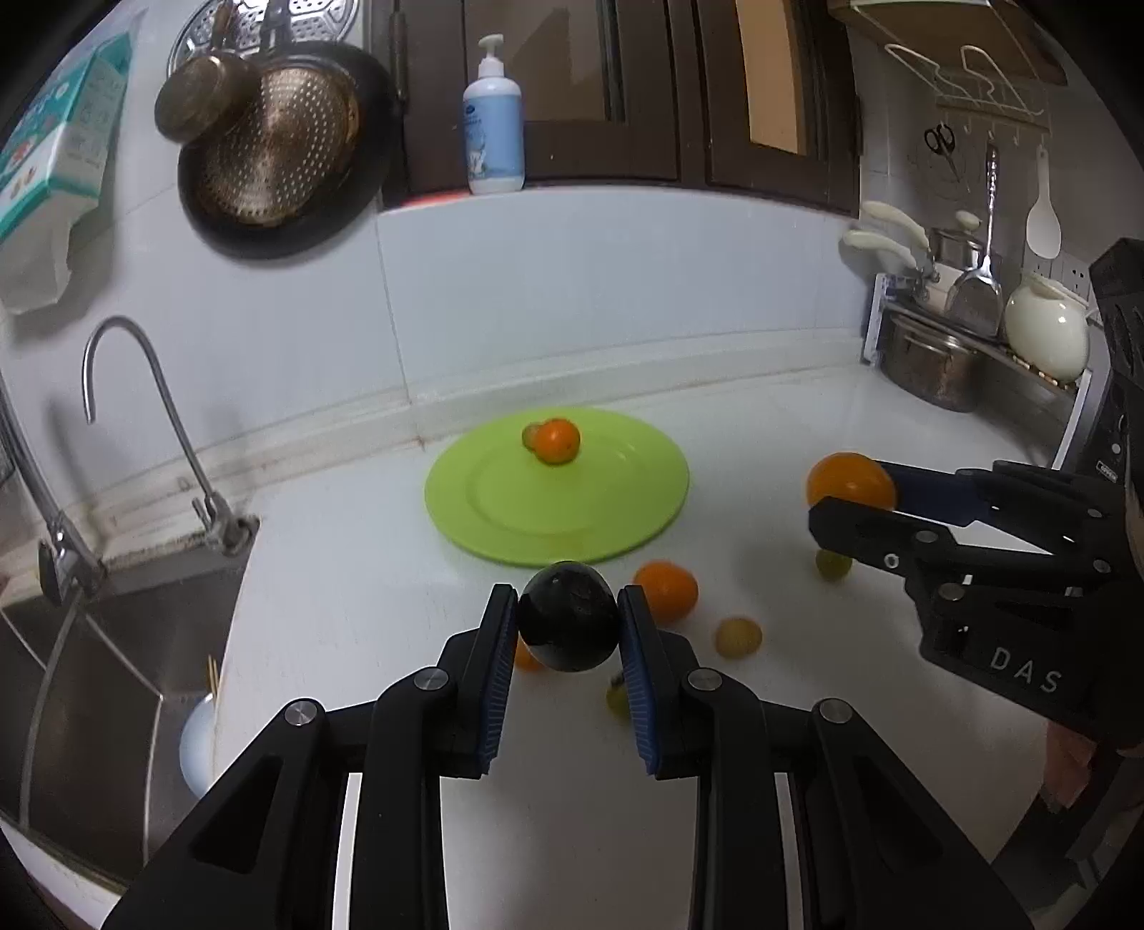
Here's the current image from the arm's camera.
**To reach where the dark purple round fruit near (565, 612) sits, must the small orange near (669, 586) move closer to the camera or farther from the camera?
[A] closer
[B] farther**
A

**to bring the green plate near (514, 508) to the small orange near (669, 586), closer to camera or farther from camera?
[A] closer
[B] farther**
A

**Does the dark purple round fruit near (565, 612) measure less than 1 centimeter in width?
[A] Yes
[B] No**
B

